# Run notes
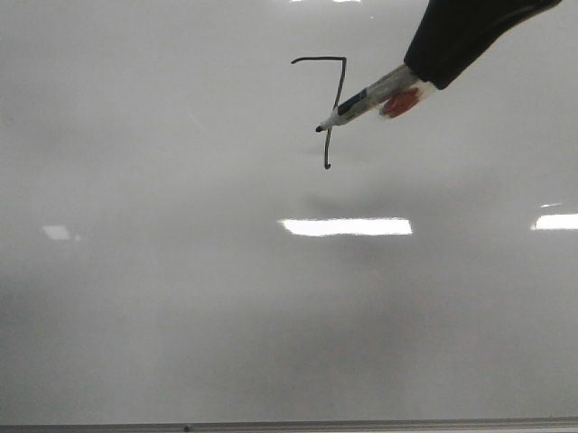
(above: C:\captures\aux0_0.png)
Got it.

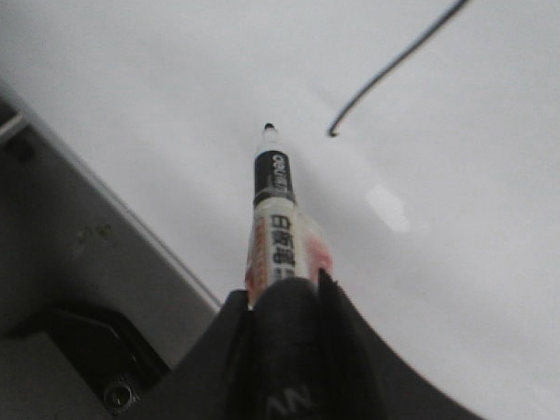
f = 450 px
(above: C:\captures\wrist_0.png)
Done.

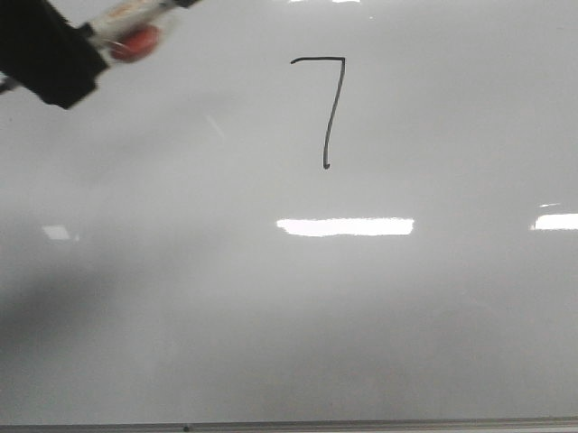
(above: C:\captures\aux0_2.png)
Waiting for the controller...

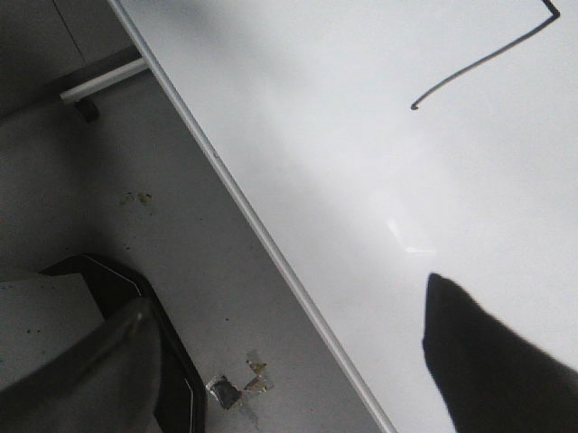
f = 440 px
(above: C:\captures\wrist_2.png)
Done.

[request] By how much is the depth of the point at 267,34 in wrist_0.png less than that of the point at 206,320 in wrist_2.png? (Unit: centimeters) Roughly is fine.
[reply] 89 cm
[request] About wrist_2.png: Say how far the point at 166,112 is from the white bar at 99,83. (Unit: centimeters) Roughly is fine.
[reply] Around 19 cm
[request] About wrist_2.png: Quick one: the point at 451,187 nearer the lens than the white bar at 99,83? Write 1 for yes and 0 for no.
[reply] 1
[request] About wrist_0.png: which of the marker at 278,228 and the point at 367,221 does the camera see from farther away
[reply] The point at 367,221
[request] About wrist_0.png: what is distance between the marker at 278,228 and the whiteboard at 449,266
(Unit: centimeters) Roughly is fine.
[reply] Around 13 cm
